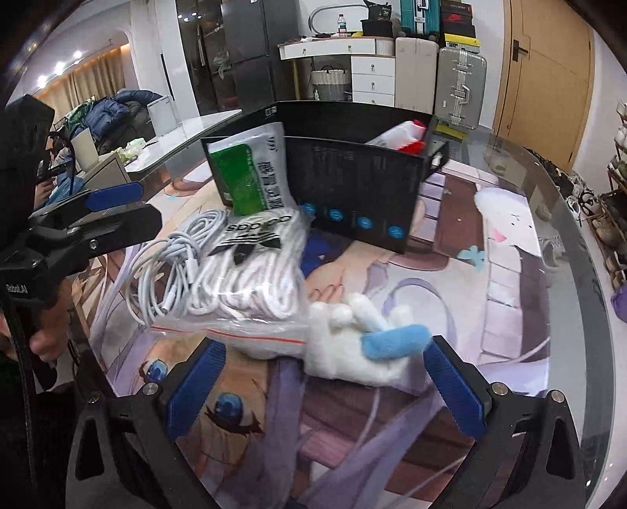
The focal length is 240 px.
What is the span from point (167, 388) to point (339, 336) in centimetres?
7.3

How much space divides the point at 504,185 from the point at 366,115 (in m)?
0.194

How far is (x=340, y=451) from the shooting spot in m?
0.091

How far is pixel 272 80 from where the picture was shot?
1637mm

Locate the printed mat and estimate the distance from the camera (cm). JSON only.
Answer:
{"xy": [451, 305], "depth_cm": 13.7}

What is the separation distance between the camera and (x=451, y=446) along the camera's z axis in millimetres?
85

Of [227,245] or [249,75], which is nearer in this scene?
[227,245]

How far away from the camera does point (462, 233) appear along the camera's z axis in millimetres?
177

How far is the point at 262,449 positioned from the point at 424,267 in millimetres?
150

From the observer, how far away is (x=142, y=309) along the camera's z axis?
10.3 centimetres

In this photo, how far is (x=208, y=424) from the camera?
0.099 meters

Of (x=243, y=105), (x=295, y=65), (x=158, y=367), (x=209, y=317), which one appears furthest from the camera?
(x=243, y=105)

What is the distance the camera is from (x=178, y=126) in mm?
1013

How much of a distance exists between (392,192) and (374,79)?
1.894 meters

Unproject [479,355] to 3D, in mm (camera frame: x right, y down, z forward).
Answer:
(91, 49, 115)

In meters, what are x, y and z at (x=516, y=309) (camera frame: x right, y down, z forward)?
(0.135, 0.027, 0.129)

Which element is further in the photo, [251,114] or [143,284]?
[251,114]

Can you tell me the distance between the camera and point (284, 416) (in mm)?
104
